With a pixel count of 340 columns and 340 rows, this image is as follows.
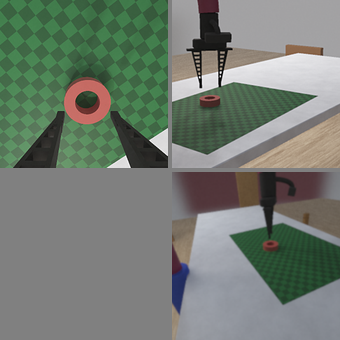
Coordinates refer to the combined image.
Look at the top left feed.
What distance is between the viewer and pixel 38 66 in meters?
0.184

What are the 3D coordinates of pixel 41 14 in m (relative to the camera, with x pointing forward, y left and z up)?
(0.168, 0.054, 0.088)

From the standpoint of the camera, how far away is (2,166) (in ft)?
0.715

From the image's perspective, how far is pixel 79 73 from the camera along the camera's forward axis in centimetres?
19.1

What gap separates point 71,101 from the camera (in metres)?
0.180

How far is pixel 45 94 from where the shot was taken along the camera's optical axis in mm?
195

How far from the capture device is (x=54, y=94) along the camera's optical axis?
0.642 ft

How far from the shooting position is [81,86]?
176 millimetres

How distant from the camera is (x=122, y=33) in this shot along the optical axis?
183mm

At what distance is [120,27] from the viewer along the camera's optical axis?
18.0 centimetres
